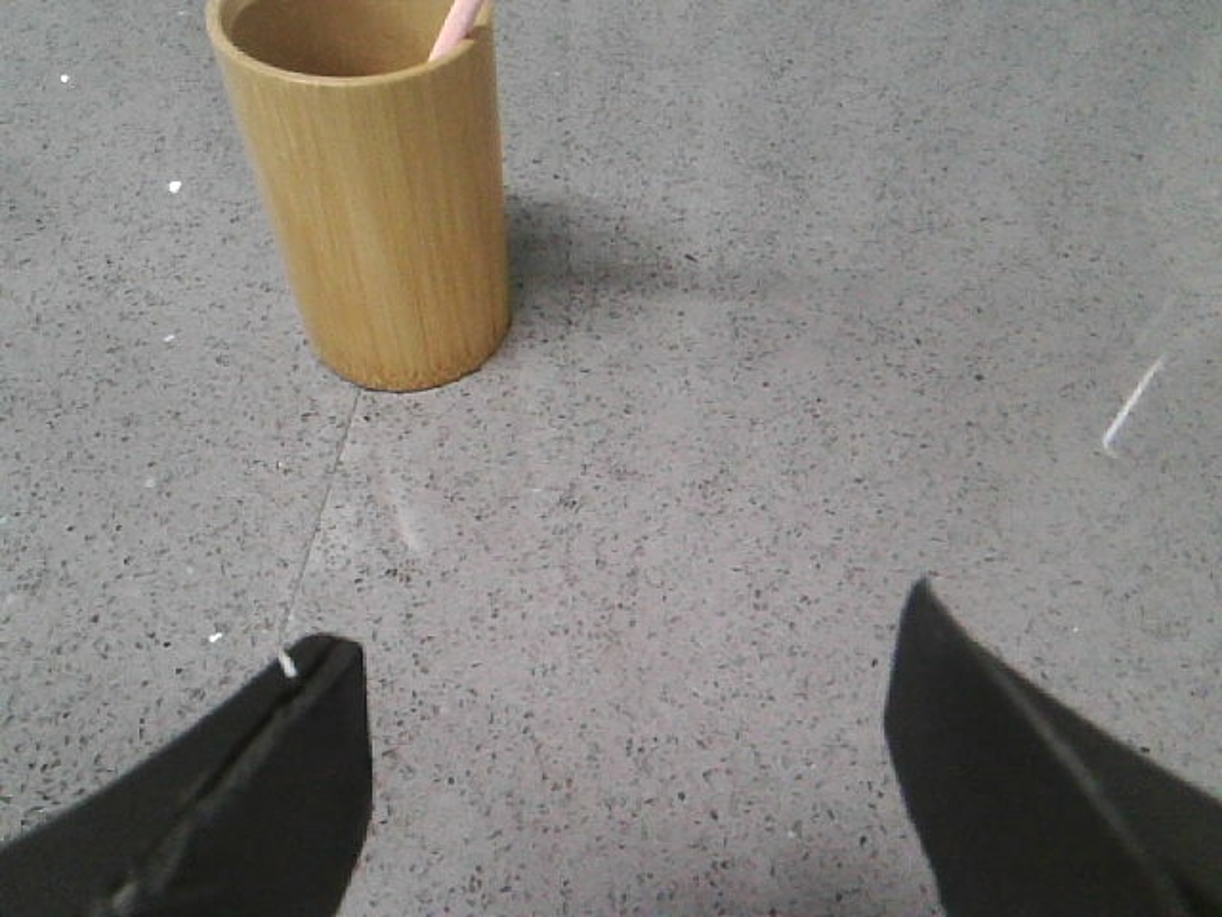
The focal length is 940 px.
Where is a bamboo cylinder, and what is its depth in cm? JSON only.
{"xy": [371, 142], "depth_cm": 26.9}
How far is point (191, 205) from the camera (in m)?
0.420
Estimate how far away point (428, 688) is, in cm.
29.0
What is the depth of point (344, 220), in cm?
29.1
